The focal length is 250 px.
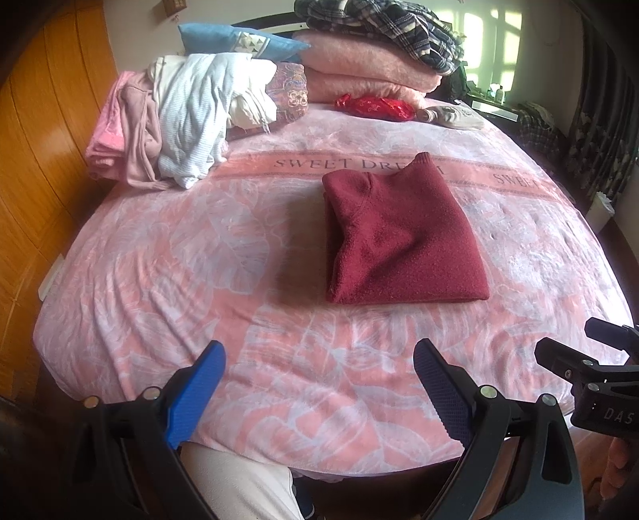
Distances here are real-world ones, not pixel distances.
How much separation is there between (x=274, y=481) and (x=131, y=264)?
0.479 m

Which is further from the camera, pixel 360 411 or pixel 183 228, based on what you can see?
pixel 183 228

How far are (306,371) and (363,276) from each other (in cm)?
13.3

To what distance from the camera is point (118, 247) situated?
1.481 ft

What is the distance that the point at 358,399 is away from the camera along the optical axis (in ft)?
0.813

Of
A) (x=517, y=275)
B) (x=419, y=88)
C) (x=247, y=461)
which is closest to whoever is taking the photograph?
(x=247, y=461)

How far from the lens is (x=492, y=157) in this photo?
21.79 inches

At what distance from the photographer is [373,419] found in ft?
0.760

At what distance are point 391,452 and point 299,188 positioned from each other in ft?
1.563

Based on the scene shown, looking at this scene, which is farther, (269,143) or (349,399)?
(269,143)

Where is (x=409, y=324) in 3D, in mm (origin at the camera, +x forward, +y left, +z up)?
(298, -118, -67)

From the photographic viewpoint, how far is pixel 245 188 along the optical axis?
0.508 m

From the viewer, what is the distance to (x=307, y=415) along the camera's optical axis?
0.230m

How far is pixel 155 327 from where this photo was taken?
323mm

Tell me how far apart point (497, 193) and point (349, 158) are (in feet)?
1.215

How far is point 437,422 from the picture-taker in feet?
0.716

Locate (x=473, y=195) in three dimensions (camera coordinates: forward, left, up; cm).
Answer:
(43.9, -33.9, 16.8)

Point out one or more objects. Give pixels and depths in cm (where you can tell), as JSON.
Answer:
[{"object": "pink patterned bedspread", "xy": [200, 260], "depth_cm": 39.5}, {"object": "dark red knitted sweater", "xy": [399, 240], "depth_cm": 31.5}, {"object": "plaid garment", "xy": [404, 31]}, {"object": "blue pillow", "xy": [236, 40]}, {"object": "wooden wall", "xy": [40, 160]}]
